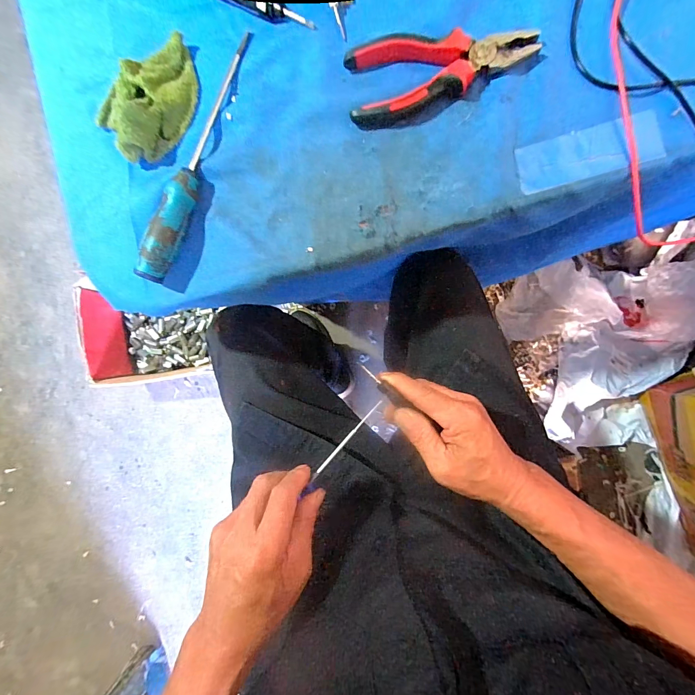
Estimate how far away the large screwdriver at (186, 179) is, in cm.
32.2
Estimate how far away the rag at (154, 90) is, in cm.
32.5
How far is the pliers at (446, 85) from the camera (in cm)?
30.0
